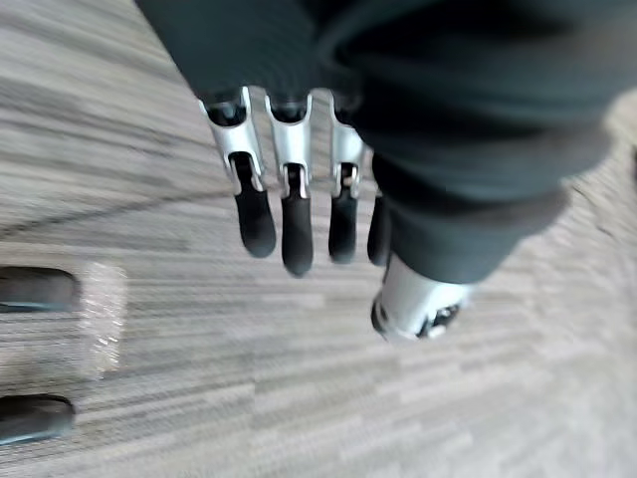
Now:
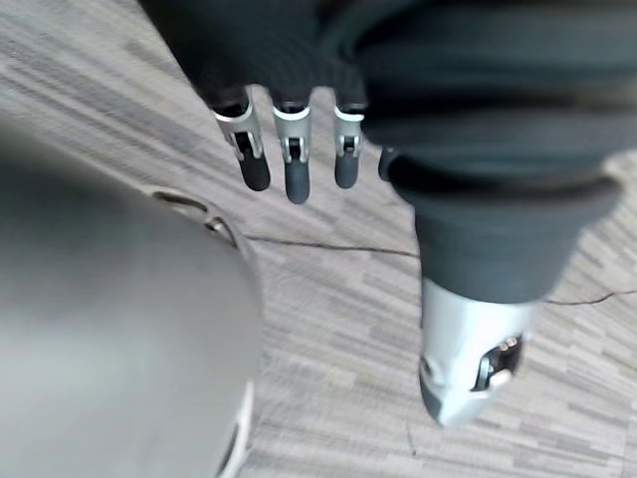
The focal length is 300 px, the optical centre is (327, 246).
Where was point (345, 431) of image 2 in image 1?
[323, 354]
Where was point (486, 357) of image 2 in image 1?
moved
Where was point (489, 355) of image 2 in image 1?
moved
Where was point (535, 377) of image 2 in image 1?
hidden
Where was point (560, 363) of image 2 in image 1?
hidden
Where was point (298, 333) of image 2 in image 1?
[259, 287]
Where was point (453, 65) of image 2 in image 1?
on the gripper
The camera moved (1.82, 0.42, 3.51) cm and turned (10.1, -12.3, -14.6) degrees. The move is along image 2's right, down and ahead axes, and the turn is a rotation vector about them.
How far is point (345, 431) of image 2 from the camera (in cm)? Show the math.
Match in image 1: (323, 354)
Lens distortion: small
Corrected for the turn = (323, 354) rotated by (-10.1, 12.3, 14.6) degrees = (353, 423)
Parallax in x = 353 − 345 = 8 px, too small to triangulate
Estimated depth ≈ 64.7 cm
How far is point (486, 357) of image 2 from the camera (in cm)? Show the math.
Match in image 1: it moved, so can't triangulate
Estimated depth ≈ 8.1 cm
